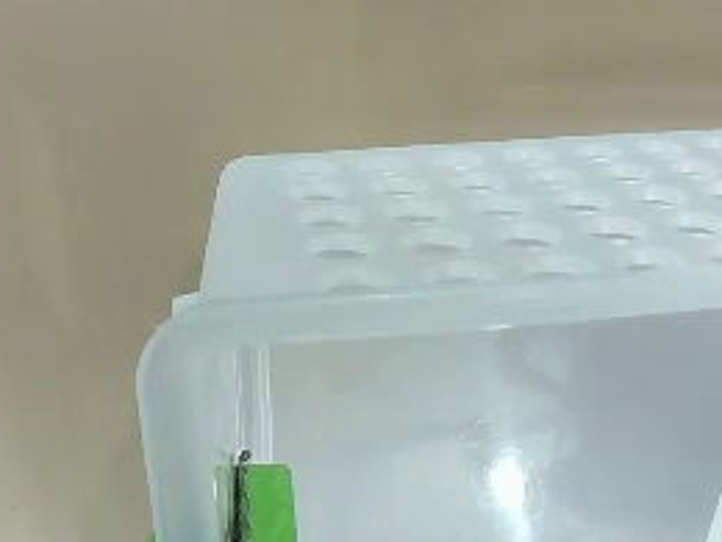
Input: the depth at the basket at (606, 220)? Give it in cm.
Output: 13.4 cm
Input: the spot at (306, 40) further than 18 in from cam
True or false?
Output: False
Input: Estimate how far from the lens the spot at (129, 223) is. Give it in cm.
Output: 19.9 cm
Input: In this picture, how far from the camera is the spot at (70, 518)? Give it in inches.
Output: 9.1 in
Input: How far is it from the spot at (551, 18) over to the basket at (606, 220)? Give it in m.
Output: 0.066 m
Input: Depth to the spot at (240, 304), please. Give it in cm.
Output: 11.0 cm
